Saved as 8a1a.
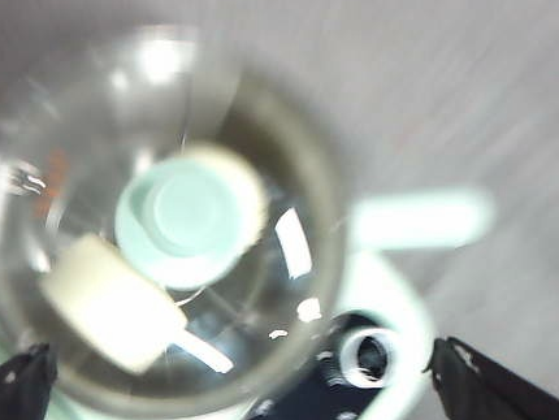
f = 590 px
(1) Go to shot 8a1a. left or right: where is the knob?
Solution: right
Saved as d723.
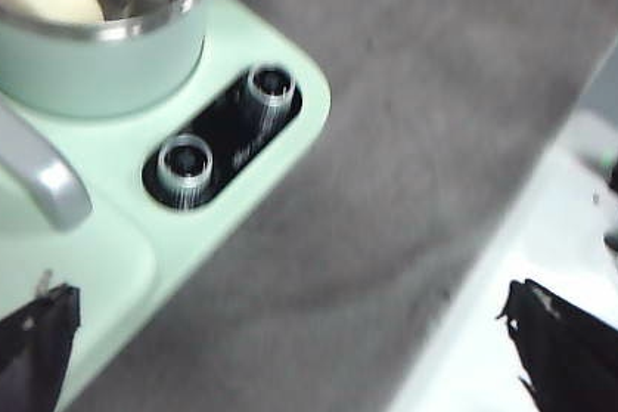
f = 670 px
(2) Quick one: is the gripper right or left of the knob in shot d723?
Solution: right
